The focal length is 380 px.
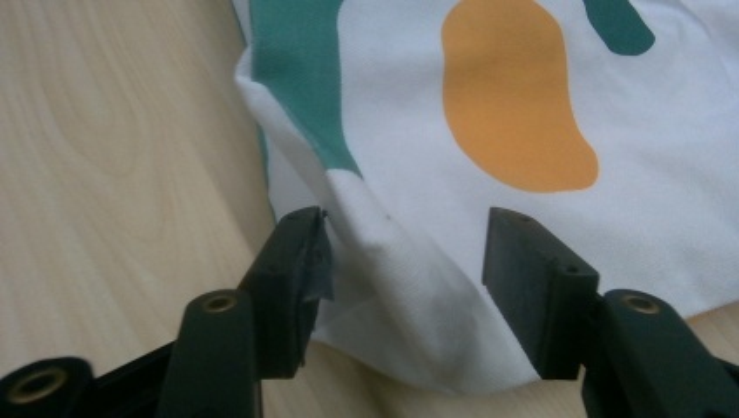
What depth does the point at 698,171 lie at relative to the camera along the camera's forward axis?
0.179 m

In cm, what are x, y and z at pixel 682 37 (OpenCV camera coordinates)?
(17.7, -9.7, 21.2)

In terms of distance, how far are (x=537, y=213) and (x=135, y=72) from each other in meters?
0.183

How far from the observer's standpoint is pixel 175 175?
144mm

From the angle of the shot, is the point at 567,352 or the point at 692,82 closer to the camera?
the point at 567,352

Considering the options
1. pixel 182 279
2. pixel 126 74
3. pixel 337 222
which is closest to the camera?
pixel 337 222

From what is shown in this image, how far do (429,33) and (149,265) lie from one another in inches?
5.88

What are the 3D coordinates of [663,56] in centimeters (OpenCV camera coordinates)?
(16.1, -8.3, 20.6)

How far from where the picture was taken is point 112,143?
145 millimetres

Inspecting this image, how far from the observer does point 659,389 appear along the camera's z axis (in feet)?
0.162

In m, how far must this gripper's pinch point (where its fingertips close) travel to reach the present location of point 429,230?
0.033

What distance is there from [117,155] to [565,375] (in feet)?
0.524

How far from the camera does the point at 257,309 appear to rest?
70 mm

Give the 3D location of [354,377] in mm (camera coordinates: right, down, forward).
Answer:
(-4, 50, 113)

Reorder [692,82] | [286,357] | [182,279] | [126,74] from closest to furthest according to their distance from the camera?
[286,357] < [182,279] < [126,74] < [692,82]

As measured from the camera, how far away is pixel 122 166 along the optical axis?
0.141 meters

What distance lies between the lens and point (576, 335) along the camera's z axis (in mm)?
72

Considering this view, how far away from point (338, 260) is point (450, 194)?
0.068 meters

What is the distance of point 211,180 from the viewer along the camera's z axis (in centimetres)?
14.5

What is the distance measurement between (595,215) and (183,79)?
18.9cm

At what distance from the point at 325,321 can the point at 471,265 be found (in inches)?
2.32

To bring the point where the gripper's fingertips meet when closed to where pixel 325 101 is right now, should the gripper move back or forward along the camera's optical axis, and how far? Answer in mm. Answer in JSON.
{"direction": "forward", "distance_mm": 34}

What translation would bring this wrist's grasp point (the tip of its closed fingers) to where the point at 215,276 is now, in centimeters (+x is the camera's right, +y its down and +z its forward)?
(-6.1, 1.6, 1.7)

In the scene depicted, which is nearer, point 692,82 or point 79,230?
point 79,230

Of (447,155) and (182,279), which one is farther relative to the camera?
(447,155)

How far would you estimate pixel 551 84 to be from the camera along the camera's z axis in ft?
0.619

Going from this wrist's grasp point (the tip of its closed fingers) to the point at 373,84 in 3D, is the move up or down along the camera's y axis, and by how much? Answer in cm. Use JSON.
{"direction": "up", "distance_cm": 6.0}
